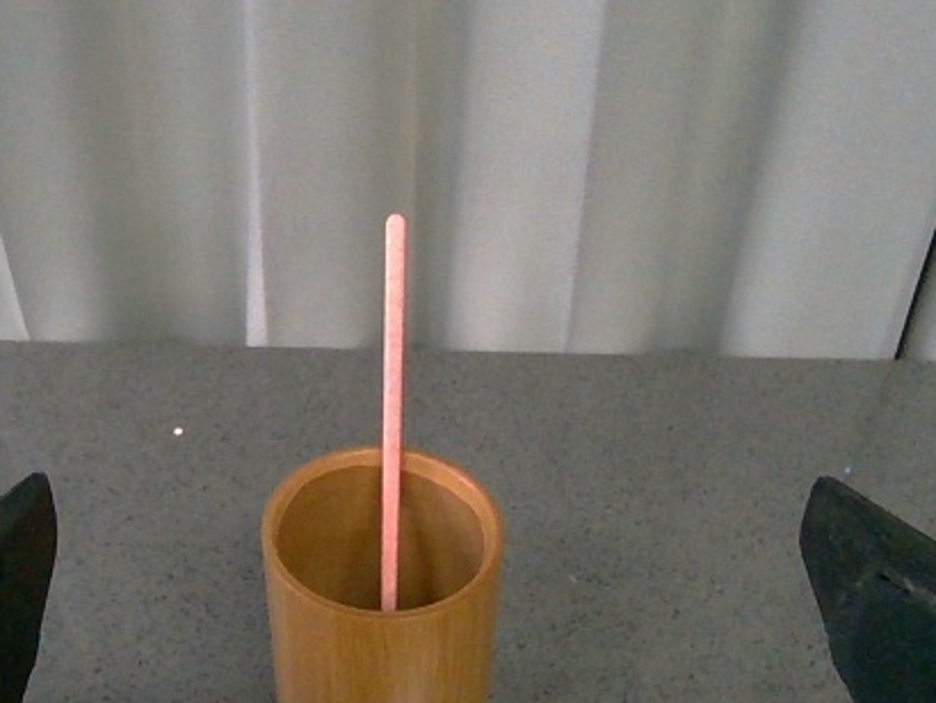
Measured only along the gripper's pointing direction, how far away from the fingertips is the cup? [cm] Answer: 11.6
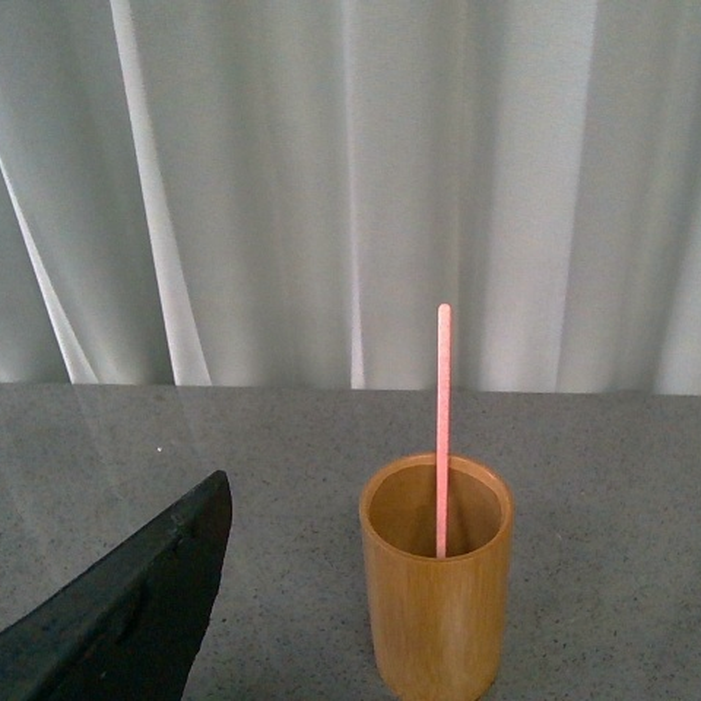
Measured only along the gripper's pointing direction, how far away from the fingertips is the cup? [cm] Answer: 11.6
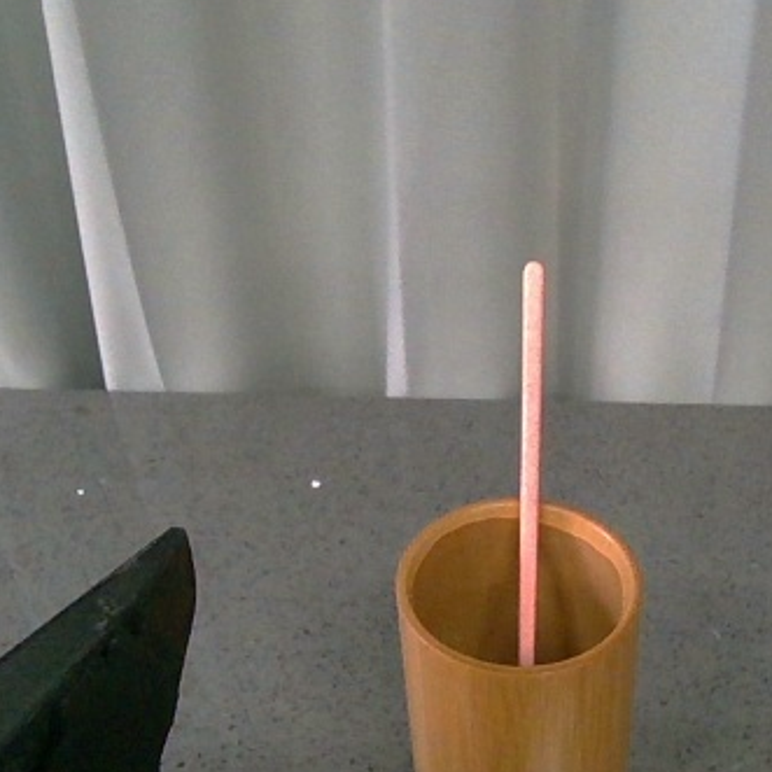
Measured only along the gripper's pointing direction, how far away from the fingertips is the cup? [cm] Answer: 11.7
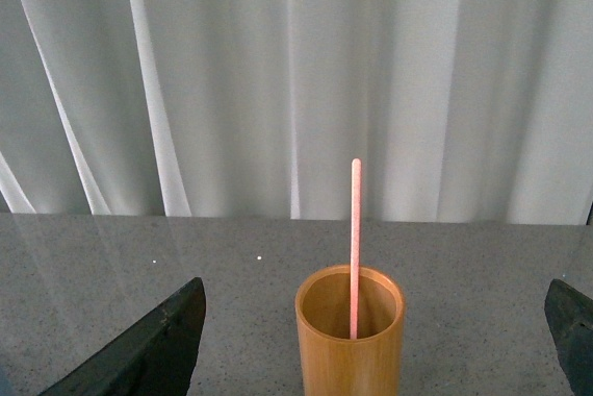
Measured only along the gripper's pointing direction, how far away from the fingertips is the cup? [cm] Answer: 11.7
